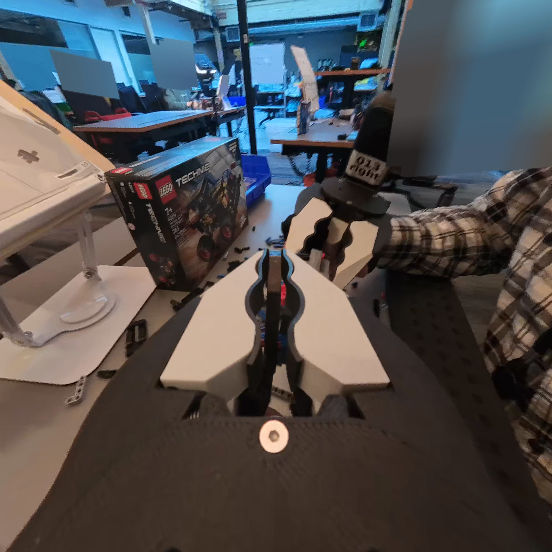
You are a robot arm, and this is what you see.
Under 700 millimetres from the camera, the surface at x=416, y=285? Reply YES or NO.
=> YES
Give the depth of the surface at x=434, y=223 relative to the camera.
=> Looking through the camera, the surface at x=434, y=223 is about 14.2 inches away.
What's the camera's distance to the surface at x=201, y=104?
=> The distance between the lens and the surface at x=201, y=104 is 111.4 inches.
